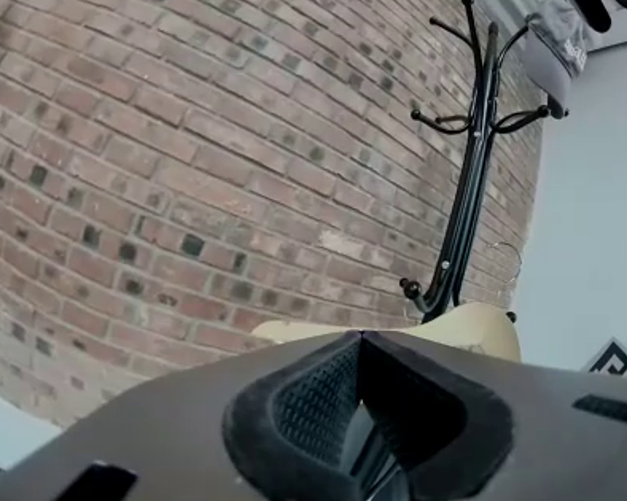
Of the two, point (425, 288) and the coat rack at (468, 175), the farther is point (425, 288).
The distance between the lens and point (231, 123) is 474 millimeters.
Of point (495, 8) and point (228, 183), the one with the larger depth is point (495, 8).
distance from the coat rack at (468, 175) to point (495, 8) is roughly 1444 millimeters
